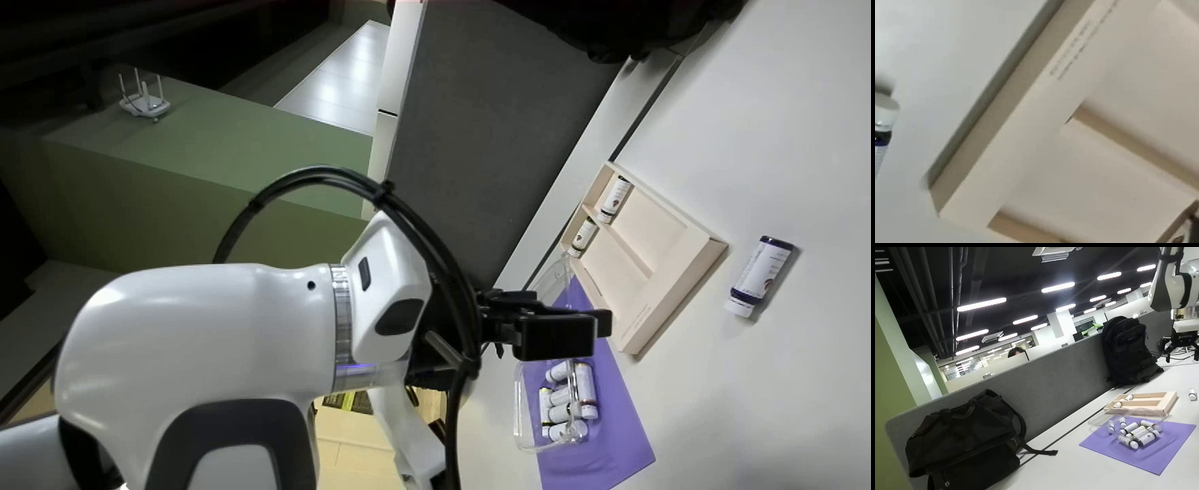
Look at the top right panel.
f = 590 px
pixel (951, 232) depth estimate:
15.9 in
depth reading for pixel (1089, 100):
15.6 in
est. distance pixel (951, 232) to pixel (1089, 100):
5.1 in
